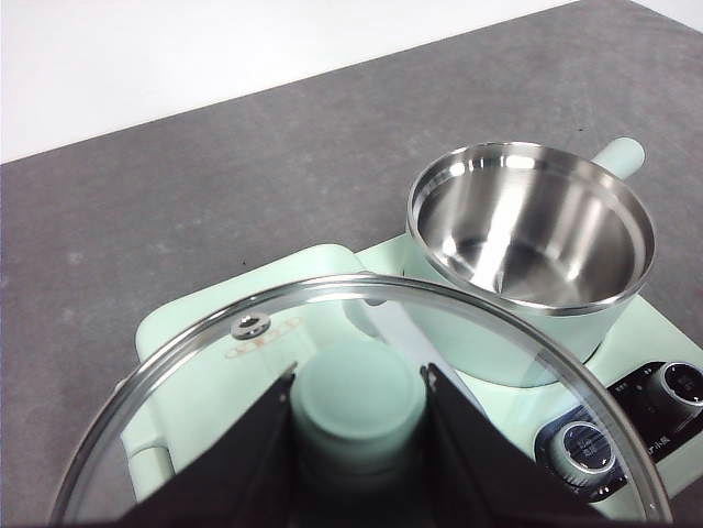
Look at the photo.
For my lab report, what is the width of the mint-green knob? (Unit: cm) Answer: Close to 2.7 cm.
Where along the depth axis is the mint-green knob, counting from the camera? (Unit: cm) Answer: 10.4 cm from the camera.
